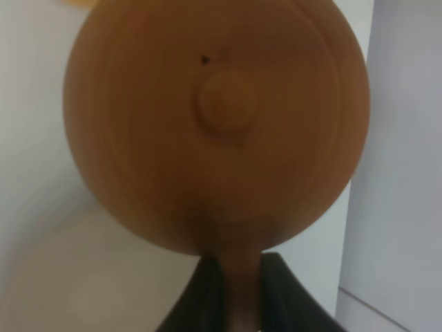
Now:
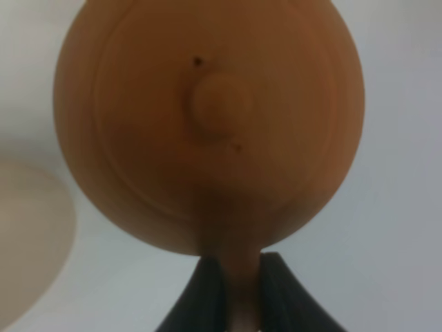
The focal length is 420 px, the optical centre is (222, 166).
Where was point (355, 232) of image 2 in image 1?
out of view
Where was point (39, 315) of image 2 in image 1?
out of view
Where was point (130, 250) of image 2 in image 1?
hidden
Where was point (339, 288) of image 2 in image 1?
out of view
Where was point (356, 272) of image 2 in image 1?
out of view
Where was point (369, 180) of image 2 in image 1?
out of view
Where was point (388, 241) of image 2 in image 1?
out of view
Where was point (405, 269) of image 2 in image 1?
out of view
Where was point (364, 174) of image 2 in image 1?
out of view
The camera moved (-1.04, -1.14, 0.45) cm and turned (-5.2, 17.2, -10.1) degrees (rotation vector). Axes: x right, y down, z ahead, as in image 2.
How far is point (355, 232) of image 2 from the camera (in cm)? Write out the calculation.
Same point in image 1: out of view, so can't triangulate
Estimated depth ≈ 32.5 cm
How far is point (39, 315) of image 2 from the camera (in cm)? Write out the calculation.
Same point in image 1: out of view, so can't triangulate
Estimated depth ≈ 28.4 cm
